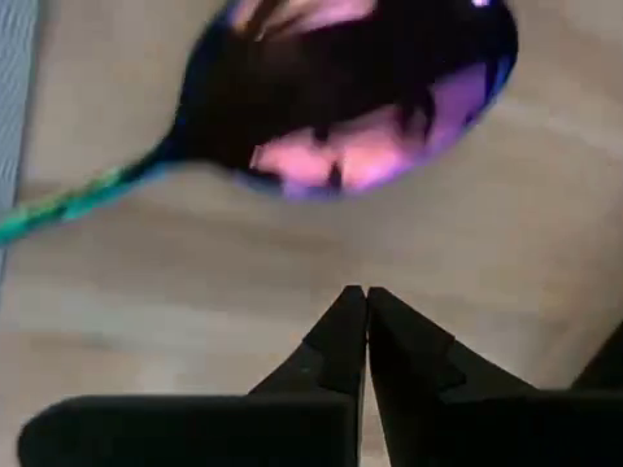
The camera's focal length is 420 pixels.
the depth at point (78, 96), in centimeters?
8.5 centimeters
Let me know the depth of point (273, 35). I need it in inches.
3.4 inches
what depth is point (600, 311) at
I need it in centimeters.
14.2 centimeters
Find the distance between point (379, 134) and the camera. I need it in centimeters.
9.9 centimeters
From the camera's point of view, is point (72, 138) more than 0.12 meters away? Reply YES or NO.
NO
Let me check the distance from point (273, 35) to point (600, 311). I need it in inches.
5.5 inches
